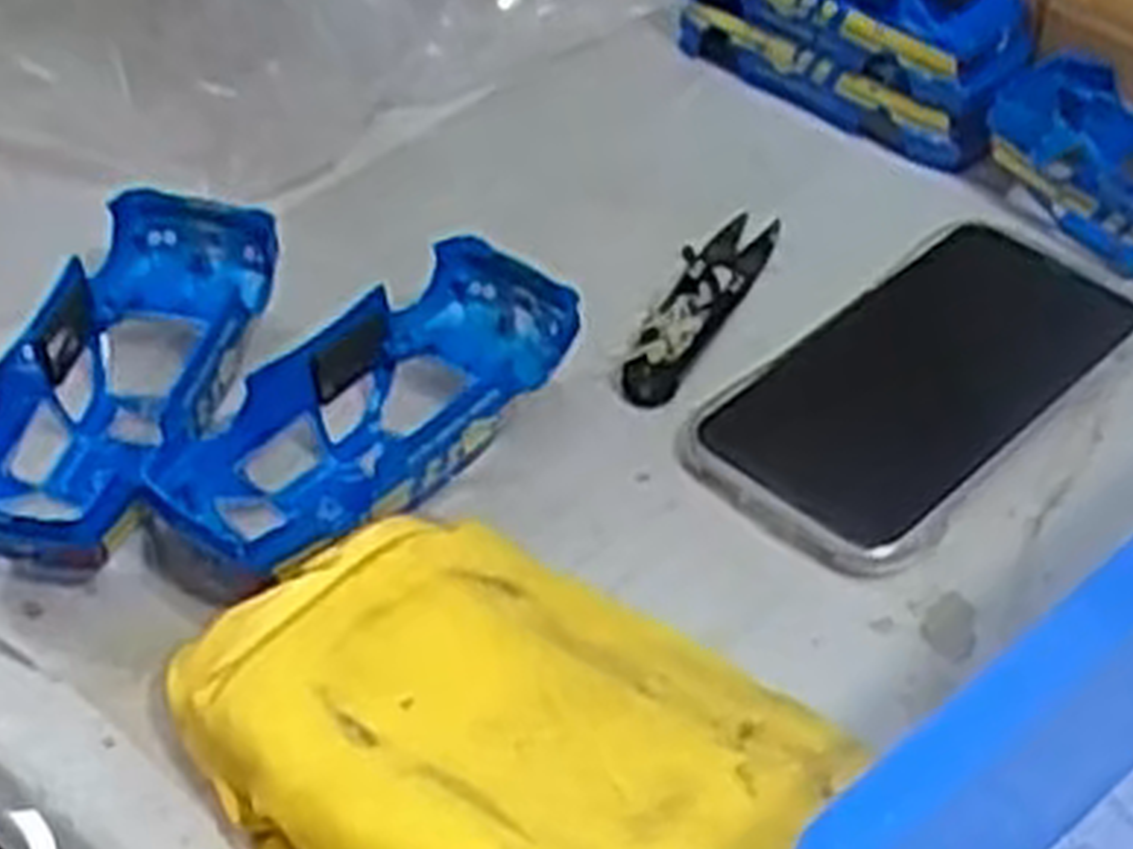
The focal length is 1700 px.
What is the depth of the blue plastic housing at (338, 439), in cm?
48.2
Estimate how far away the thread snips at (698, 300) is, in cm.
55.1
